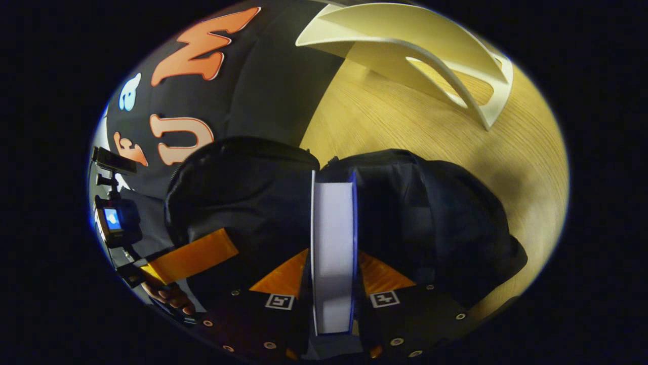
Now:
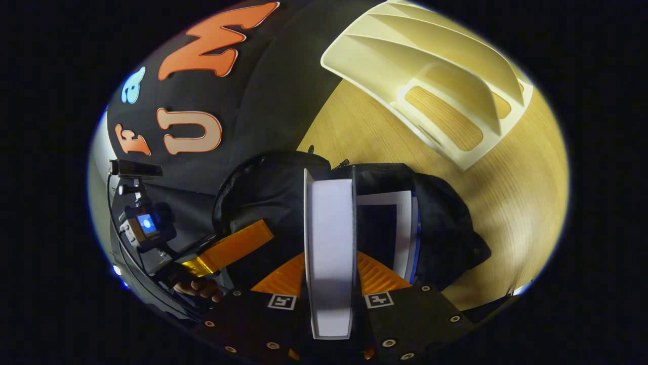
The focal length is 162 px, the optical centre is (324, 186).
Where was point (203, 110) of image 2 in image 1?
[194, 116]
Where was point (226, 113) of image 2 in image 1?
[216, 119]
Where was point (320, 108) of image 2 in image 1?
[312, 109]
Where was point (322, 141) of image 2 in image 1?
[318, 142]
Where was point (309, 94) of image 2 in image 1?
[300, 95]
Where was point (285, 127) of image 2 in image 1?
[278, 132]
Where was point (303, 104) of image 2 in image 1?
[294, 106]
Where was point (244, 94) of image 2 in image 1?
[235, 98]
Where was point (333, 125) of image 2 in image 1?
[326, 123]
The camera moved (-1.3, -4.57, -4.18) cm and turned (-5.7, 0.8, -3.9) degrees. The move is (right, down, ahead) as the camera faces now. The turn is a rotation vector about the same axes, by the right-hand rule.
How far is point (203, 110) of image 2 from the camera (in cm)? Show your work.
Match in image 1: (194, 116)
Lens distortion: too large to triangulate
Depth: about 40.4 cm
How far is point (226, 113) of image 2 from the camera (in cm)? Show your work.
Match in image 1: (216, 119)
Lens distortion: too large to triangulate
Depth: about 46.2 cm
